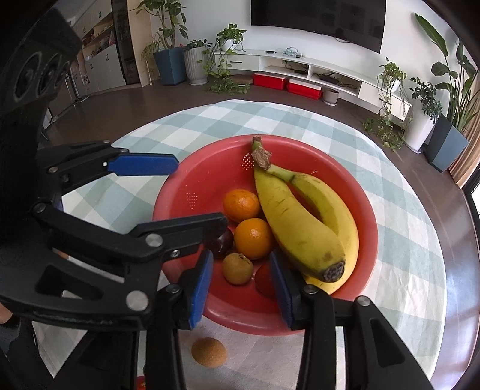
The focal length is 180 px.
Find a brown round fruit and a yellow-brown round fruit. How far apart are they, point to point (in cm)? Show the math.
Brown round fruit: pixel (209, 351), depth ≈ 10.7 cm
Yellow-brown round fruit: pixel (238, 267), depth ≈ 13.9 cm
Gap in the image plane ≈ 6.6 cm
Depth gap = 13.9 - 10.7 = 3.2 cm
Straight-line distance = √(gap in the image plane² + depth gap²) = √(6.6² + 3.2²) = 7.3 cm
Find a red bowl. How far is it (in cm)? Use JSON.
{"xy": [195, 183], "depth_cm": 17.9}
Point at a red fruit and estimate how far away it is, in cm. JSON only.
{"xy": [264, 280], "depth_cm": 12.9}
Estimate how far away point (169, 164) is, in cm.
14.5
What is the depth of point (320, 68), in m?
1.342
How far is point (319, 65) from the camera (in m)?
1.173
